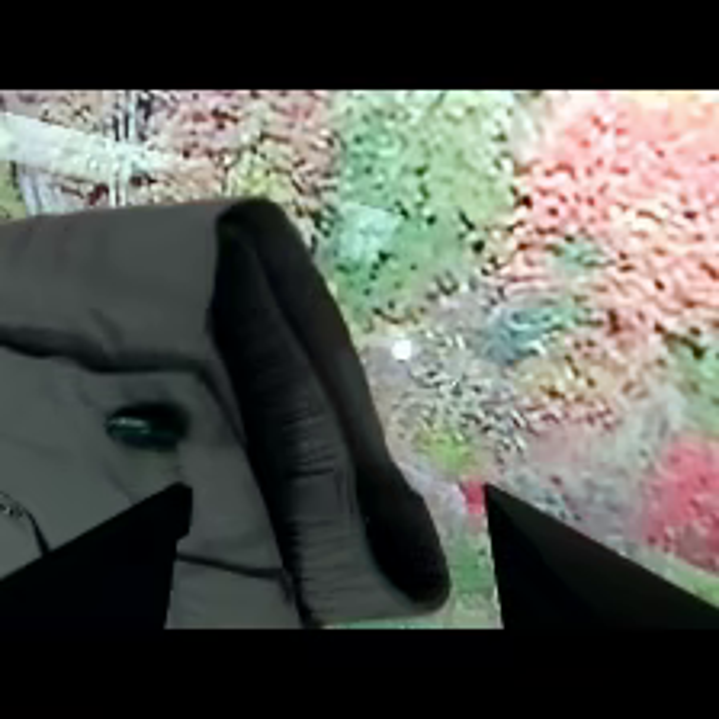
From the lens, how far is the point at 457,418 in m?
0.180

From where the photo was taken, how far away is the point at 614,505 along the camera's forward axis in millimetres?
174

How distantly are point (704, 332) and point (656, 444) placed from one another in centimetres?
2.8

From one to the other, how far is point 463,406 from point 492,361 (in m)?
0.014

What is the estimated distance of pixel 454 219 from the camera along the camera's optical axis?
0.154 metres

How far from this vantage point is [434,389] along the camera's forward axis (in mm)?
178

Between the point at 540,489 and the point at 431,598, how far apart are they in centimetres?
4.0

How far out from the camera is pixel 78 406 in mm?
184

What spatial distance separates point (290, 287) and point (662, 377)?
8.2 centimetres

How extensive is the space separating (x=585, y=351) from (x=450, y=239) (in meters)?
0.038

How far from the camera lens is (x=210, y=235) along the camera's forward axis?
0.150 m

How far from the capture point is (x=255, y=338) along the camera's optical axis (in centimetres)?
16.6

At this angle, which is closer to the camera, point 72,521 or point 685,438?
point 685,438

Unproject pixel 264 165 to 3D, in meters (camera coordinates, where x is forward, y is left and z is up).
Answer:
(0.165, 0.011, 0.052)

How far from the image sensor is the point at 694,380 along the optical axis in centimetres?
15.3

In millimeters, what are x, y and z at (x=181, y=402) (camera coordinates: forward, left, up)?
(170, 30, -1)

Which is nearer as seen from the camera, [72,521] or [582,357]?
[582,357]

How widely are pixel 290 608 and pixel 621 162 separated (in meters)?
0.135

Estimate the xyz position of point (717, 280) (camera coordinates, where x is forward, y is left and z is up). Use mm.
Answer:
(141, -77, 23)

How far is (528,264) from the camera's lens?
0.153 metres
